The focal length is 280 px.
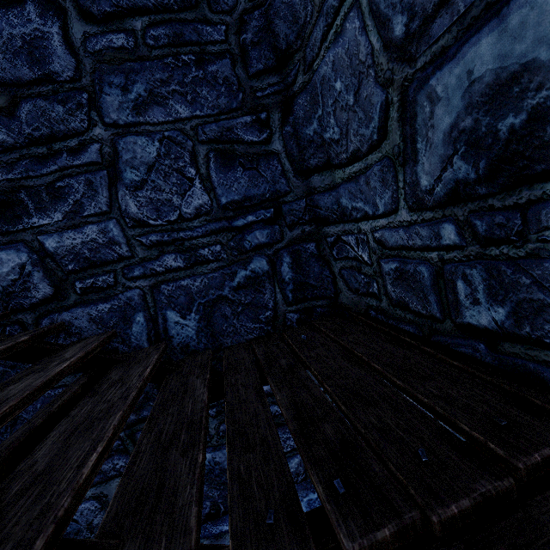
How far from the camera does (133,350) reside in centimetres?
250

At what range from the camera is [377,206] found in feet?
6.00

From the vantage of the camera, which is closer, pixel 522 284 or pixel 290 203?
pixel 522 284

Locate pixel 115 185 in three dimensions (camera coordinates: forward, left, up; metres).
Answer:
(2.38, 1.38, 0.78)

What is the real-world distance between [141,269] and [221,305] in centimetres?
78

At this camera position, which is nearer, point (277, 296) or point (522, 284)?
point (522, 284)

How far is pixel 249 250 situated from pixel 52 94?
203cm

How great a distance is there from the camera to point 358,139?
1824 millimetres

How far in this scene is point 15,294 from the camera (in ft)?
7.50

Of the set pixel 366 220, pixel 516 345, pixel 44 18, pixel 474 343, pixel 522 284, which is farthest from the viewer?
pixel 44 18

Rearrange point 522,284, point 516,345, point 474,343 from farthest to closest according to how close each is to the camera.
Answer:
point 474,343
point 516,345
point 522,284

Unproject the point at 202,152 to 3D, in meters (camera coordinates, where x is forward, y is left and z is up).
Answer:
(2.49, 0.66, 1.11)

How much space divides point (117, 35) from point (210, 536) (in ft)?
14.9

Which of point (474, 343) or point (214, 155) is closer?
point (474, 343)

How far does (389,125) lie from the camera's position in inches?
59.6

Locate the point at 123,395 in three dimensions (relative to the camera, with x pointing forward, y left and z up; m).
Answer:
(1.47, 0.81, -0.64)

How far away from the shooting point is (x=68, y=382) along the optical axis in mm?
2412

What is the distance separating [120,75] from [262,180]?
4.76ft

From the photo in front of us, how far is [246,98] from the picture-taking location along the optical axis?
2.54 m

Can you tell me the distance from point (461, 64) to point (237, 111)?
1942 mm

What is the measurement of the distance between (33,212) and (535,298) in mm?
3279

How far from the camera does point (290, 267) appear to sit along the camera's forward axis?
2729 mm

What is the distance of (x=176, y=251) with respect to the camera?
98.8 inches
